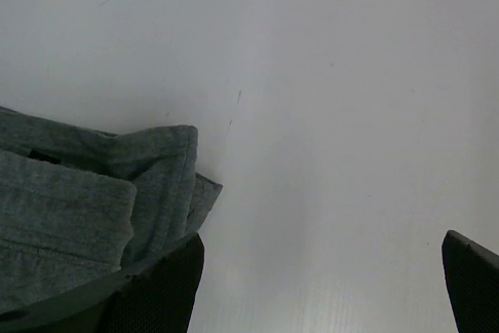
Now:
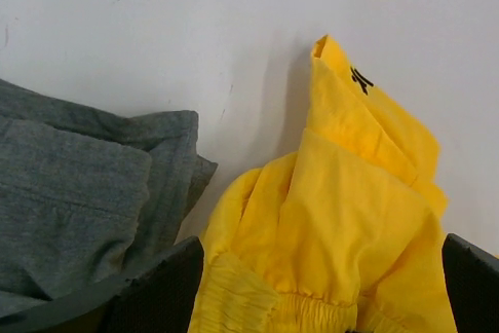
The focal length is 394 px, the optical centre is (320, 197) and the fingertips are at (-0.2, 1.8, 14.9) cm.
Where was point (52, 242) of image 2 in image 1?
[18, 294]
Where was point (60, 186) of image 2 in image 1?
[26, 227]
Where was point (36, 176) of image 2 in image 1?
out of view
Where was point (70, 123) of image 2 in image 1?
[50, 145]
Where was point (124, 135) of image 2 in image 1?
[111, 156]
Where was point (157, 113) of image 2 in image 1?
[150, 129]
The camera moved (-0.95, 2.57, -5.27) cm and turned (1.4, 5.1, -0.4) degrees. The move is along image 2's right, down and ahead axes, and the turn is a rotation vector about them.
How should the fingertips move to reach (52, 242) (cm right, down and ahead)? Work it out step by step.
Same point in image 1: (18, 294)
Lens distortion: small
Without the rotation = (18, 294) rotated by (-1.4, -5.1, 0.4) degrees = (-45, 310)
Disparity in x = -45 - 52 = -97 px
Pixels from centre = -45 - 320 = -365 px
Depth = (focal length × move right - pixels from centre × move ahead) / disparity = (394 × (-0.95) - (-365) × (-5.27)) / (-97) = (-374.3 - 1923.55) / (-97) = -2297.85 / (-97) = 23.7 cm
Right of the camera ≈ -16.4 cm
Down from the camera ≈ 2.7 cm
Offset = (right, down, depth) - fingertips = (-16.4, 2.7, 23.7) - (-0.2, 1.8, 14.9) = (-16.2, 0.9, 8.8) cm
Between the fingers? no
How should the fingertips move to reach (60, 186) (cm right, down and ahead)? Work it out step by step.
Same point in image 1: (26, 227)
Lens distortion: small
Without the rotation = (26, 227) rotated by (-1.4, -5.1, 0.4) degrees = (-34, 237)
Disparity in x = -34 - 60 = -94 px
Pixels from centre = -34 - 320 = -354 px
Depth = (focal length × move right - pixels from centre × move ahead) / disparity = (394 × (-0.95) - (-354) × (-5.27)) / (-94) = (-374.3 - 1865.58) / (-94) = -2239.88 / (-94) = 23.8 cm
Right of the camera ≈ -16.0 cm
Down from the camera ≈ -0.7 cm
Offset = (right, down, depth) - fingertips = (-16.0, -0.7, 23.8) - (-0.2, 1.8, 14.9) = (-15.8, -2.5, 8.9) cm
Between the fingers? no
